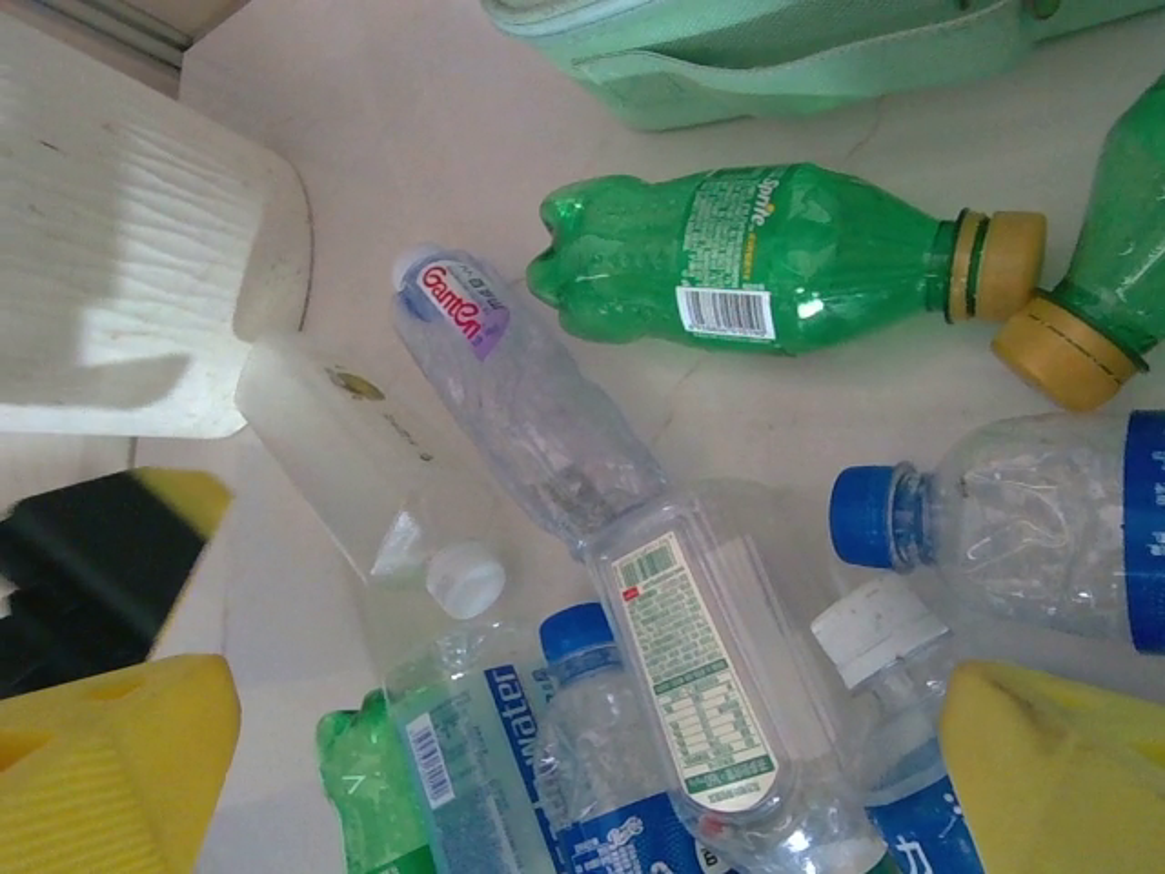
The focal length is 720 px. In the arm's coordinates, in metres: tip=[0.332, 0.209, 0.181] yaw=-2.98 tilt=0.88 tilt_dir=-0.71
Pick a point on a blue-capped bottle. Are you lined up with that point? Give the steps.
Blue-capped bottle: pixel (1038, 518)
Where the gripper would land, going straight down: (871, 623)
Offset right in the image ~ 0.041 m
Offset up in the image ~ 0.027 m
Image right, in the arm's axes = (cos(yaw), sin(yaw)) = (cos(-2.98), sin(-2.98)) = (-0.987, -0.161)
Image up, in the arm's axes = (-sin(yaw), cos(yaw)) = (0.161, -0.987)
Move = offset right * image right + offset up * image up = 0.041 * (-0.987, -0.161) + 0.027 * (0.161, -0.987) = (-0.036, -0.033) m
Goal = tip + move = (0.332, 0.209) + (-0.036, -0.033) = (0.296, 0.176) m
Distance to move = sqrt((-0.036)**2 + (-0.033)**2) = 0.049 m
Lined up (within 0.02 m)? 0.049 >= 0.02, so no
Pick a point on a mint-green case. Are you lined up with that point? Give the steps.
Mint-green case: pixel (665, 62)
Where the gripper would land, going straight down: (871, 623)
Offset right in the image ~ -0.049 m
Offset up in the image ~ 0.177 m
Image right, in the arm's axes = (cos(yaw), sin(yaw)) = (cos(-2.98), sin(-2.98)) = (-0.987, -0.161)
Image up, in the arm's axes = (-sin(yaw), cos(yaw)) = (0.161, -0.987)
Move = offset right * image right + offset up * image up = -0.049 * (-0.987, -0.161) + 0.177 * (0.161, -0.987) = (0.077, -0.167) m
Goal = tip + move = (0.332, 0.209) + (0.077, -0.167) = (0.409, 0.042) m
Distance to move = sqrt(0.077**2 + (-0.167)**2) = 0.184 m
Lined up (within 0.02 m)? 0.184 >= 0.02, so no
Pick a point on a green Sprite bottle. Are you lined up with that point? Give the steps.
Green Sprite bottle: pixel (794, 259)
Where the gripper would land, going straight down: (871, 623)
Offset right in the image ~ -0.012 m
Offset up in the image ~ 0.101 m
Image right, in the arm's axes = (cos(yaw), sin(yaw)) = (cos(-2.98), sin(-2.98)) = (-0.987, -0.161)
Image up, in the arm's axes = (-sin(yaw), cos(yaw)) = (0.161, -0.987)
Move = offset right * image right + offset up * image up = -0.012 * (-0.987, -0.161) + 0.101 * (0.161, -0.987) = (0.028, -0.098) m
Goal = tip + move = (0.332, 0.209) + (0.028, -0.098) = (0.360, 0.111) m
Distance to move = sqrt(0.028**2 + (-0.098)**2) = 0.102 m
Lined up (within 0.02 m)? 0.102 >= 0.02, so no
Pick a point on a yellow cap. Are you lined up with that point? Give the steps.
Yellow cap: pixel (1058, 354)
Where the gripper would land, going straight down: (871, 623)
Offset right in the image ~ 0.047 m
Offset up in the image ~ 0.066 m
Image right, in the arm's axes = (cos(yaw), sin(yaw)) = (cos(-2.98), sin(-2.98)) = (-0.987, -0.161)
Image up, in the arm's axes = (-sin(yaw), cos(yaw)) = (0.161, -0.987)
Move = offset right * image right + offset up * image up = 0.047 * (-0.987, -0.161) + 0.066 * (0.161, -0.987) = (-0.036, -0.073) m
Goal = tip + move = (0.332, 0.209) + (-0.036, -0.073) = (0.296, 0.136) m
Distance to move = sqrt((-0.036)**2 + (-0.073)**2) = 0.081 m
Lined up (within 0.02 m)? 0.081 >= 0.02, so no
